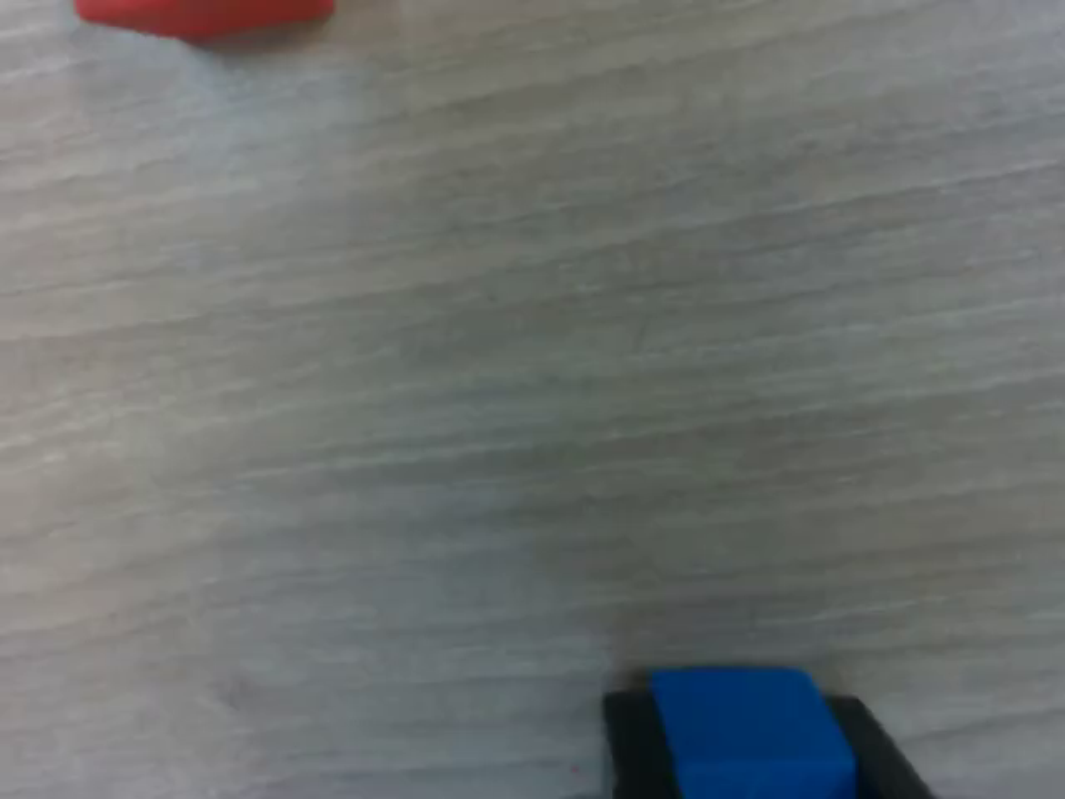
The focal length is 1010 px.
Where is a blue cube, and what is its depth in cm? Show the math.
Position in the image: (752, 733)
Endpoints: (664, 733), (841, 733)
Size in pixels = 841 - 664 = 177 px
Real size ~ 2.4 cm
Depth = focal length * real size / size in pixels = 1010 * 2.4 / 177 = 13.7 cm
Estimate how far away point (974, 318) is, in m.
0.146
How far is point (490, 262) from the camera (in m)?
0.153
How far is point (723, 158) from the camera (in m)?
0.145
